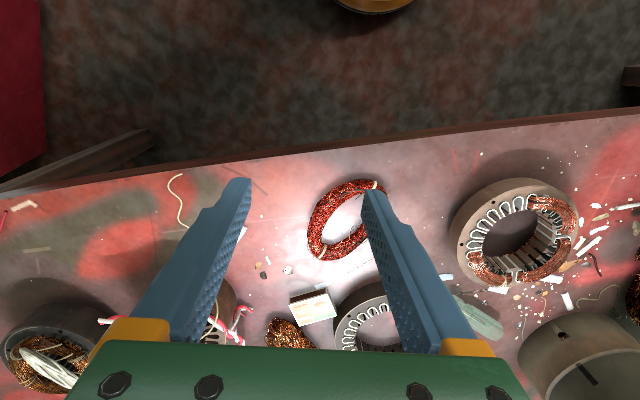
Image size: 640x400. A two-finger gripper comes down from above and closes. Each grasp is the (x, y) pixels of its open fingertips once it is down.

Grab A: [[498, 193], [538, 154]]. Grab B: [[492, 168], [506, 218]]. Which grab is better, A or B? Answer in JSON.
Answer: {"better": "B", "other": "finger_hits_object"}

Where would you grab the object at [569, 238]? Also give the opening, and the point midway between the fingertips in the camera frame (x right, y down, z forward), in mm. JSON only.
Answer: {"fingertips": [[522, 215], [563, 180]], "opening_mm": 51, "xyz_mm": [235, -1, 318]}

